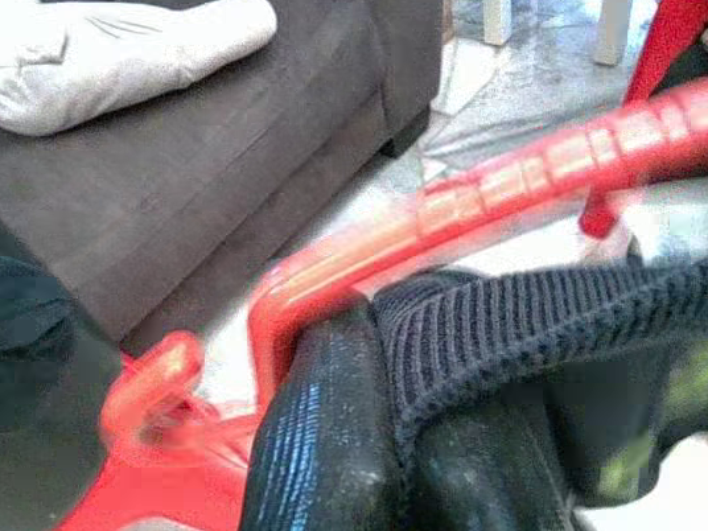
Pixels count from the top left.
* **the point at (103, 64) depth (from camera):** 650 mm
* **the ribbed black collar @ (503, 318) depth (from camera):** 65 mm
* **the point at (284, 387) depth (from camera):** 64 mm
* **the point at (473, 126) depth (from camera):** 1158 mm
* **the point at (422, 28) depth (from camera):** 991 mm
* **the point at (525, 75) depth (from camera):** 1219 mm
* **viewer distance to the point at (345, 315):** 79 mm
